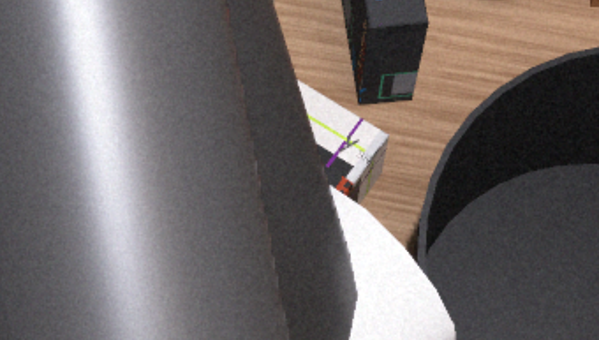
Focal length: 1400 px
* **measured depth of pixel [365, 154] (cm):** 66
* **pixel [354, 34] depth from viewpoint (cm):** 70
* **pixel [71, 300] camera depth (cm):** 23
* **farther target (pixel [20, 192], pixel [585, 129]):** pixel [585, 129]
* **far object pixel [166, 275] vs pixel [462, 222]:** pixel [462, 222]
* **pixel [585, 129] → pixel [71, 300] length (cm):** 47
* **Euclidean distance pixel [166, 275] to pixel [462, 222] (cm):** 47
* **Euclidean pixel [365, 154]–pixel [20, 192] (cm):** 43
